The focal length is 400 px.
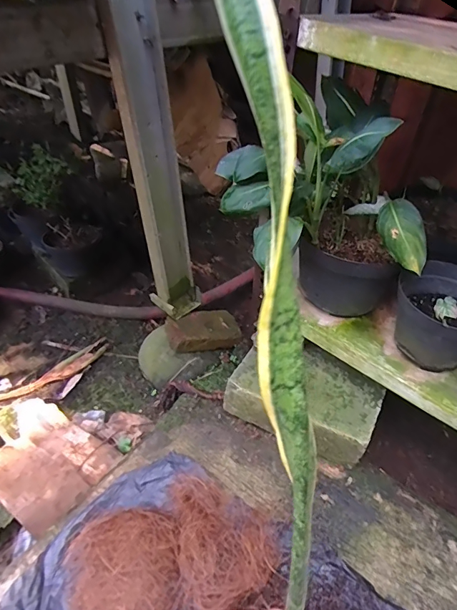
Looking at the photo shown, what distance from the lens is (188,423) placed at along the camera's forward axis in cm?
77.5

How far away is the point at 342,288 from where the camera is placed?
28.61 inches

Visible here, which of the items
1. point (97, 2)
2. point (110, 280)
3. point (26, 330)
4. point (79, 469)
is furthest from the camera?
point (110, 280)

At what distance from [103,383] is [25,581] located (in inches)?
15.82

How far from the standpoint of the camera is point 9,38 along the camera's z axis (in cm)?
52.3

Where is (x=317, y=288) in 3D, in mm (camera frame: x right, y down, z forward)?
(173, -34, 755)

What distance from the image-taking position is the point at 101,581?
0.566m

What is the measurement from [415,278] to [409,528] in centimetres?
40.6

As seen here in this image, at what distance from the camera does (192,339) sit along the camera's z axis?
0.861 metres

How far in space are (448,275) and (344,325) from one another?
0.681 feet

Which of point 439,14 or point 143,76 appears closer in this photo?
point 143,76

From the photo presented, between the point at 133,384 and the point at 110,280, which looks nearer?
the point at 133,384

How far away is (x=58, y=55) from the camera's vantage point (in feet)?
1.827

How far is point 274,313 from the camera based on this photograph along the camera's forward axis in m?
0.224

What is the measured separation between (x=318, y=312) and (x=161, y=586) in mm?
483

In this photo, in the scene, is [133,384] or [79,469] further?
[133,384]

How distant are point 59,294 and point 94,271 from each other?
10.8 cm

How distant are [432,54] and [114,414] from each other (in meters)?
0.817

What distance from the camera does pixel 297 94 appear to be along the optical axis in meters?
0.482

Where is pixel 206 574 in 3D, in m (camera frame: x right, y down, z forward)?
(-0.024, 0.336, 0.533)

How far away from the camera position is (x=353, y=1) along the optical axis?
84.6 centimetres

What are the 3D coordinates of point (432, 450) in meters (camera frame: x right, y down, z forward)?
(0.452, 0.319, 0.856)

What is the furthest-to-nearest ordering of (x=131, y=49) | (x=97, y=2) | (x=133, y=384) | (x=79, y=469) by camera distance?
(x=133, y=384) → (x=79, y=469) → (x=131, y=49) → (x=97, y=2)
